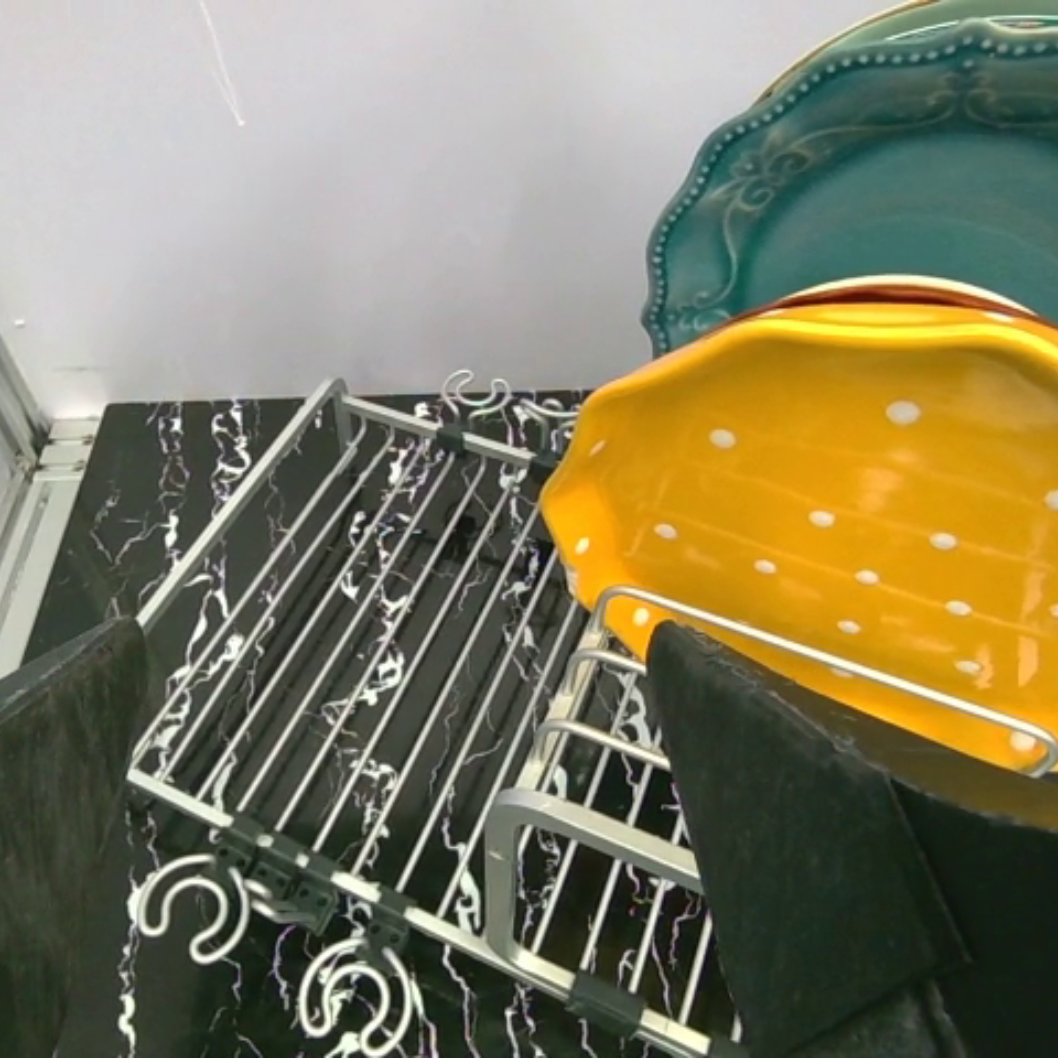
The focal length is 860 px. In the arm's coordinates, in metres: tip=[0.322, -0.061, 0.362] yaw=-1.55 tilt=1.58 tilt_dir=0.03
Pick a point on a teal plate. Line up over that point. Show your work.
Teal plate: at (953, 155)
Spot straight below the gripper: (439, 1048)
Error right in the picture ~ 0.174 m
Error up in the picture ~ 0.193 m
Picture right, in the arm's axes = (cos(yaw), sin(yaw)) = (cos(-1.55), sin(-1.55)) = (0.021, -1.000)
Picture up, in the arm's axes = (-sin(yaw), cos(yaw)) = (1.000, 0.021)
Move = error right * picture right + error up * picture up = 0.174 * (0.021, -1.000) + 0.193 * (1.000, 0.021) = (0.197, -0.170) m
Goal = tip + move = (0.322, -0.061) + (0.197, -0.170) = (0.519, -0.231) m
Distance to move = sqrt(0.197**2 + (-0.170)**2) = 0.260 m
Lined up already (within 0.02 m)? 0.260 >= 0.02, so no
